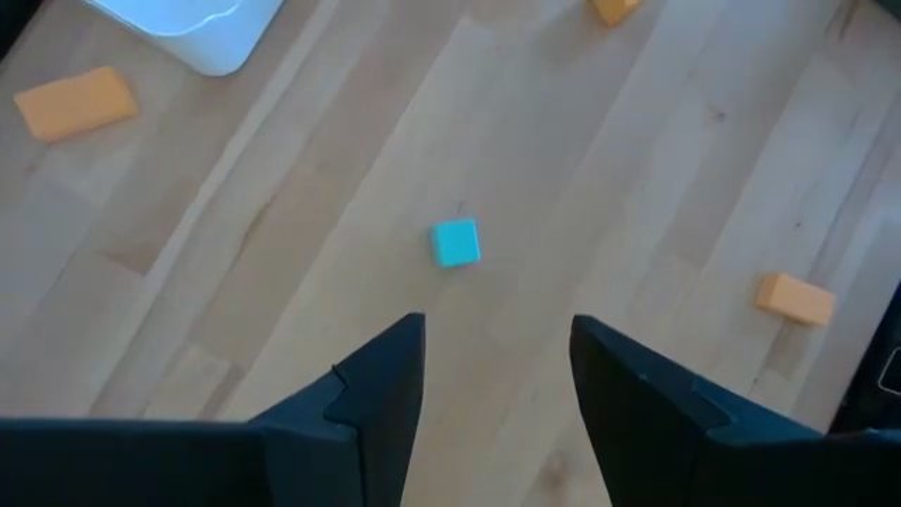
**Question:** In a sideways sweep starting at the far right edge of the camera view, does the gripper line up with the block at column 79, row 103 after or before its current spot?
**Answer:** after

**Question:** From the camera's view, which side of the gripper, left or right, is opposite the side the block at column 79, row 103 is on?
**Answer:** right

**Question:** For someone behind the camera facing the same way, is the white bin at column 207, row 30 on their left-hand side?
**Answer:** yes

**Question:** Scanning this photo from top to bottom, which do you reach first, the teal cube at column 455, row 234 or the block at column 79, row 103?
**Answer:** the block

